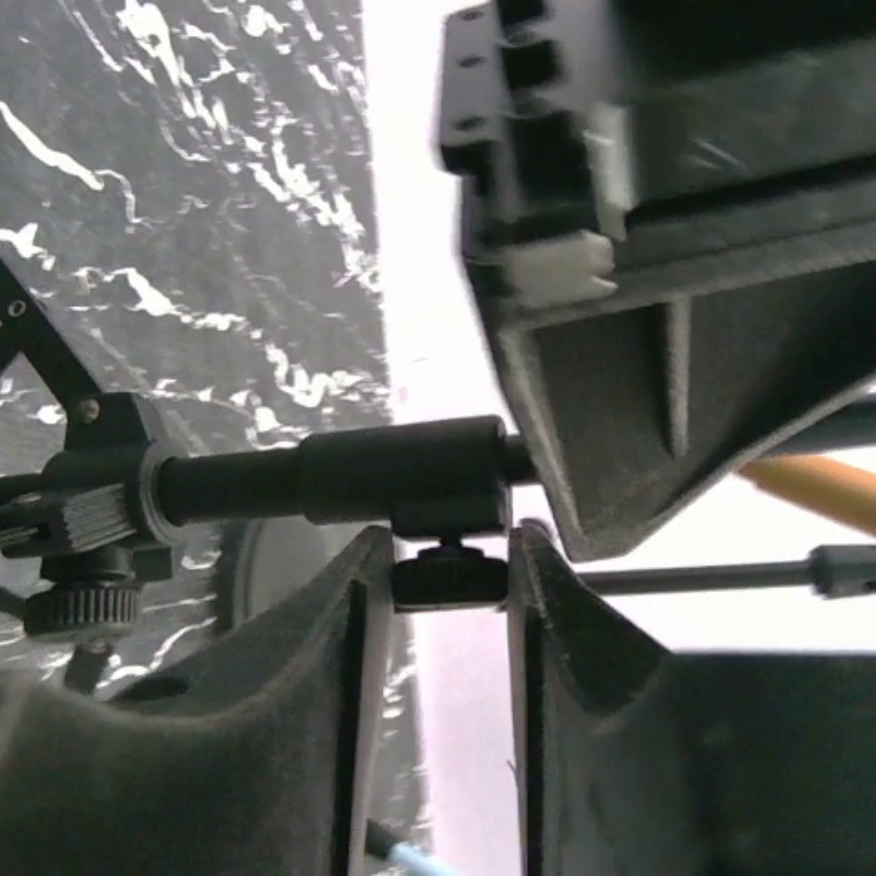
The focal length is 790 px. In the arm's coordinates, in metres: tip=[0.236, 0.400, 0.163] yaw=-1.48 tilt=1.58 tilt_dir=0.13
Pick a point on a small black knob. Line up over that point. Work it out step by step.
Small black knob: at (449, 575)
Where the gripper would land: (447, 539)
Error right in the image ≈ 0.000 m
Error up in the image ≈ -0.008 m
Image right, in the arm's axes = (cos(yaw), sin(yaw)) = (cos(-1.48), sin(-1.48)) = (0.091, -0.996)
Image up, in the arm's axes = (-sin(yaw), cos(yaw)) = (0.996, 0.091)
Move = error right × image right + error up × image up = 0.000 × (0.091, -0.996) + (-0.008) × (0.996, 0.091) = (-0.008, -0.001) m
New position = tip + move = (0.236, 0.400) + (-0.008, -0.001) = (0.228, 0.399) m
Length of the move = √((-0.008)² + (-0.001)²) = 0.008 m
Already lined up (within 0.02 m)? 0.008 < 0.02, so yes
